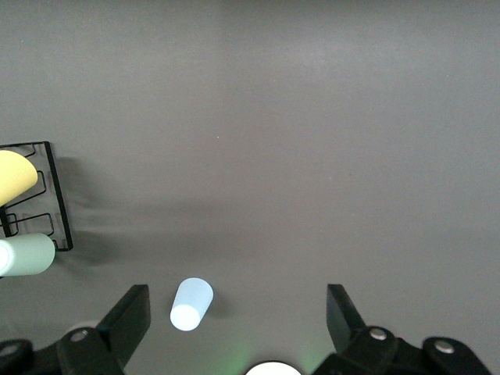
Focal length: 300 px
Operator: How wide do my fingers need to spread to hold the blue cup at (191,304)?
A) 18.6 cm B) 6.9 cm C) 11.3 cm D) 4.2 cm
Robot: B
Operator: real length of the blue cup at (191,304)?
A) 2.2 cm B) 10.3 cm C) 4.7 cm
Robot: B
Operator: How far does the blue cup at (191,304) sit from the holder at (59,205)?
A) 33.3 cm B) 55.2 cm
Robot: A
